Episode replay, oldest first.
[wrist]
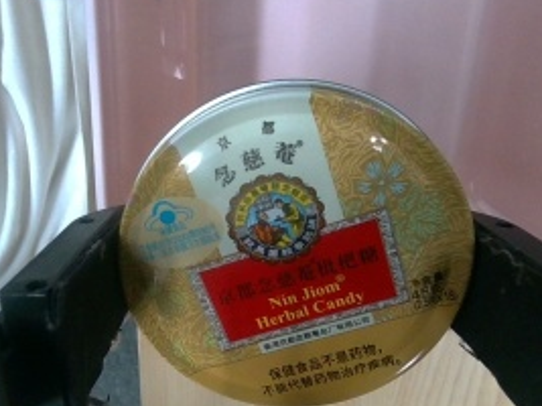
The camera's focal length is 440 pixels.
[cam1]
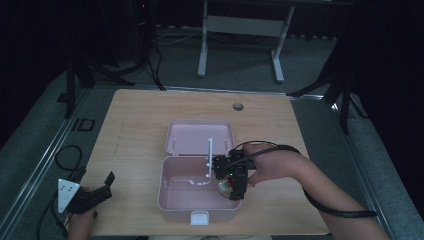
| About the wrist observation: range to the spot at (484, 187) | 10 inches |
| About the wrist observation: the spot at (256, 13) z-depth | 9 inches |
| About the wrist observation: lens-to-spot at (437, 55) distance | 9 inches |
